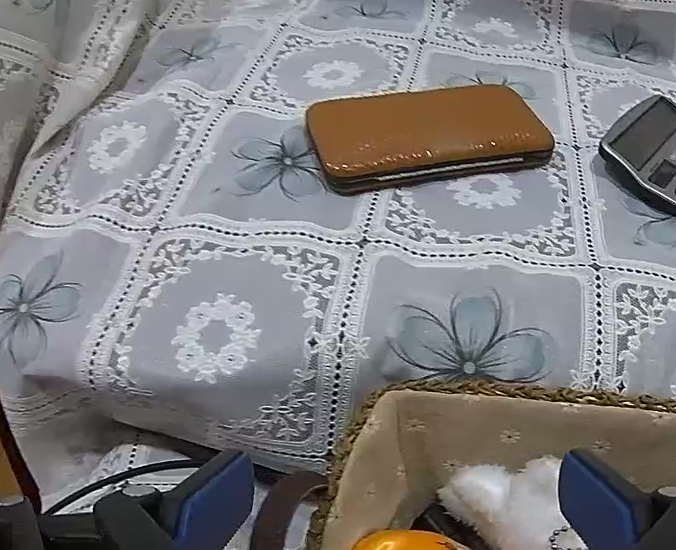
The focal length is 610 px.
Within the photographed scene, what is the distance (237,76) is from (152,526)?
40.4 cm

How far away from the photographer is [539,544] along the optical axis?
0.186 m

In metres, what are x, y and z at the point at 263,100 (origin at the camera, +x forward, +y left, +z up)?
(0.416, 0.054, 0.124)

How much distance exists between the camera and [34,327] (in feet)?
0.962

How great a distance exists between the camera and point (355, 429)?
0.239 m

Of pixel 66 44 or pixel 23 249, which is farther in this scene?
pixel 66 44

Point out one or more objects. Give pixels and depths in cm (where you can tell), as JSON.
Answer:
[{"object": "lace floral cover", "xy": [243, 293]}, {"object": "brown leather case", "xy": [429, 135], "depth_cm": 35.1}]

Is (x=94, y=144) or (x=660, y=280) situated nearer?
(x=660, y=280)

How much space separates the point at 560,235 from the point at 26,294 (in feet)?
0.971

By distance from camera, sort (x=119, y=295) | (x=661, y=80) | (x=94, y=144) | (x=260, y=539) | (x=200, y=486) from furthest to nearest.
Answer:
(x=661, y=80) > (x=94, y=144) > (x=119, y=295) > (x=260, y=539) > (x=200, y=486)

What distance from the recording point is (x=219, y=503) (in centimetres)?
11.1

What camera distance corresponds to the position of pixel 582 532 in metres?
0.110

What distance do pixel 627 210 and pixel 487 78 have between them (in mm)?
173

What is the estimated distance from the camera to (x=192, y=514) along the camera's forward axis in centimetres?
10.1

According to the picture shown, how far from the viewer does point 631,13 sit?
46.2cm

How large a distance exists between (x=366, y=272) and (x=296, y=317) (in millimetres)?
41

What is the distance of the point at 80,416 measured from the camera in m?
0.296

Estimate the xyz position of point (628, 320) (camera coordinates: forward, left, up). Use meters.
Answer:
(0.260, -0.136, -0.020)
